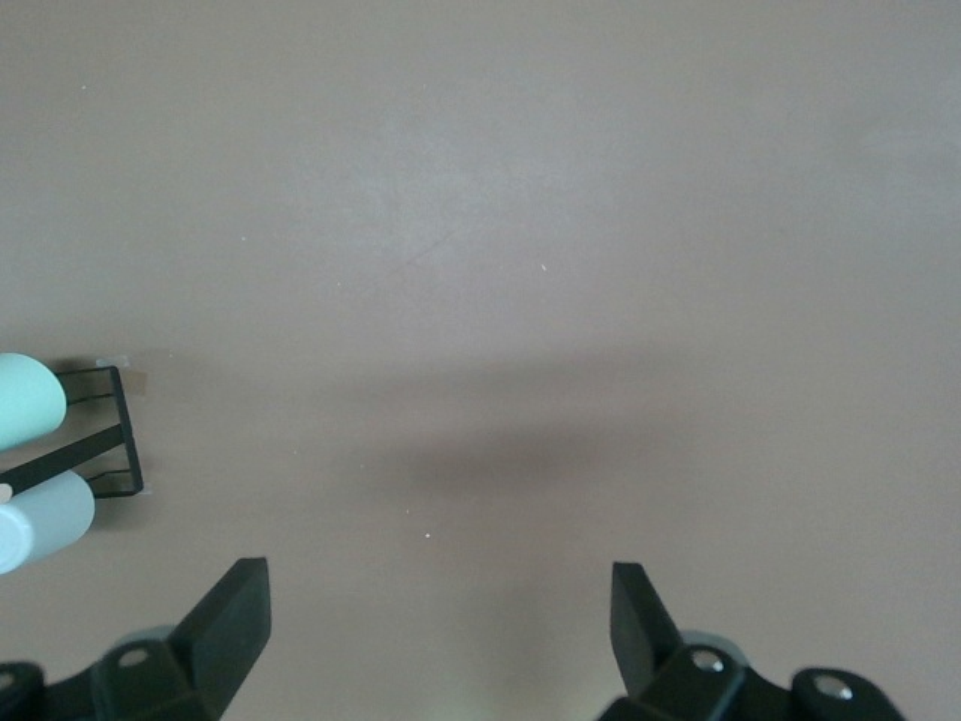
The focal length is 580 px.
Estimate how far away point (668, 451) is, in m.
0.593
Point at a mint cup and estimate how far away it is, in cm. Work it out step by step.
Pixel: (23, 397)
Edges: (33, 359), (33, 439)
Span in pixels = 439 - 359 = 80 px
Physical span ≈ 6.6 cm
Distance = focal length × physical span / span in pixels = 580 × 6.6 / 80 = 47.9 cm
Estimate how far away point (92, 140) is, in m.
0.531
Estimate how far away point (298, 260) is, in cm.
55.3
